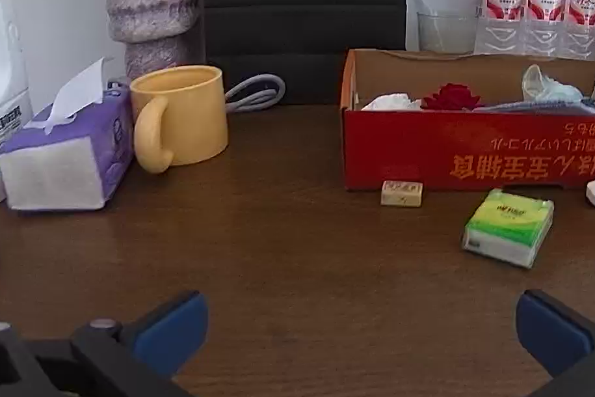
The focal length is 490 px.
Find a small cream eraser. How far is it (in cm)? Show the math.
Position in the image: (396, 192)
Endpoints: (381, 192), (421, 194)
Size in the image = sqrt((421 - 381)^2 + (194 - 192)^2) = 40 px
Physical size ≈ 3.2 cm
Depth = focal length * physical size / size in the image = 490 * 3.2 / 40 = 39.2 cm
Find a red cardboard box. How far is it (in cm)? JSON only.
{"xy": [447, 151], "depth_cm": 38.8}
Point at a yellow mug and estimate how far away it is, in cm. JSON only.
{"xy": [179, 103], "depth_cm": 42.5}
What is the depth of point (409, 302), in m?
0.283
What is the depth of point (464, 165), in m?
0.394
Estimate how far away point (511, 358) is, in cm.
23.9
